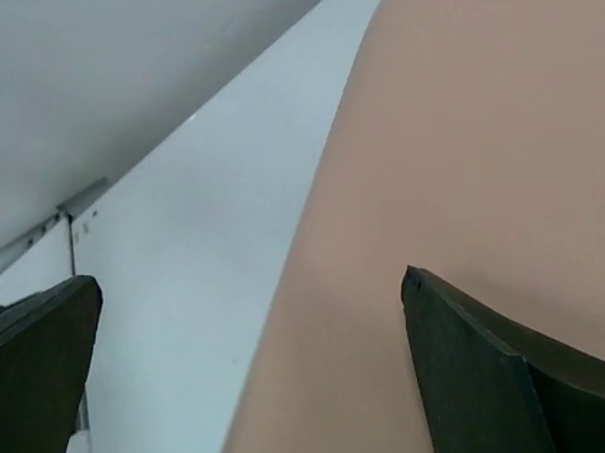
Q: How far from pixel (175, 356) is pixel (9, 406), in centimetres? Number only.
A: 43.9
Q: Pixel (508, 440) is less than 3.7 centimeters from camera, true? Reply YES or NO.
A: NO
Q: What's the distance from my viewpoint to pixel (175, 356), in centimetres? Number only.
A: 52.1
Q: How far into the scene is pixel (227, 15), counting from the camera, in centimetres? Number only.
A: 79.2
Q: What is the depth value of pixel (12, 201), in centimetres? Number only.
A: 84.4
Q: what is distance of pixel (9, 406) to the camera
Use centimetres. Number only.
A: 9.6
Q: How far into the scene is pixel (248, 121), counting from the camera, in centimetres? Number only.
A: 69.7
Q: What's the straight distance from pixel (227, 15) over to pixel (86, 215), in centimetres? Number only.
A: 34.8
